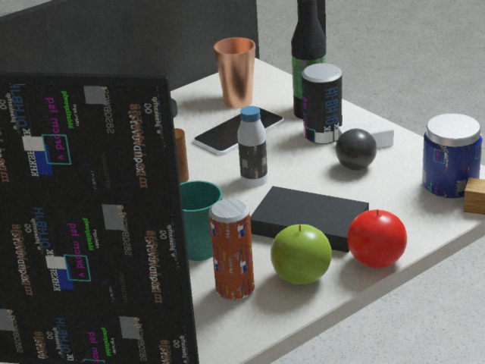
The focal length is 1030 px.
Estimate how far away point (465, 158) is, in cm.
152.6
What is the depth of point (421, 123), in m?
3.265
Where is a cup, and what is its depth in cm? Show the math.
Position in the image: (236, 70)
Edges: (234, 37), (234, 108)
Apparent span = 108 − 37 = 71 px
True span ≈ 12.7 cm
Distance = focal length × true span ÷ apparent span = 1030 × 12.7 ÷ 71 = 184.2 cm
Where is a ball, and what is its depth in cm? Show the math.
Position in the image: (356, 149)
Edges: (341, 134), (370, 163)
Apparent span = √((370 − 341)² + (163 − 134)²) = 41 px
True span ≈ 6.4 cm
Distance = focal length × true span ÷ apparent span = 1030 × 6.4 ÷ 41 = 160.8 cm
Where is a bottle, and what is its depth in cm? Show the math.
Position in the image: (252, 148)
Edges: (249, 106), (254, 186)
Apparent span = √((254 − 249)² + (186 − 106)²) = 80 px
True span ≈ 13.1 cm
Distance = focal length × true span ÷ apparent span = 1030 × 13.1 ÷ 80 = 168.7 cm
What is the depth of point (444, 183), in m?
1.550
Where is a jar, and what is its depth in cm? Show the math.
Position in the image: (451, 154)
Edges: (450, 197), (453, 114)
Apparent span = √((453 − 450)² + (197 − 114)²) = 83 px
True span ≈ 12.7 cm
Distance = focal length × true span ÷ apparent span = 1030 × 12.7 ÷ 83 = 157.6 cm
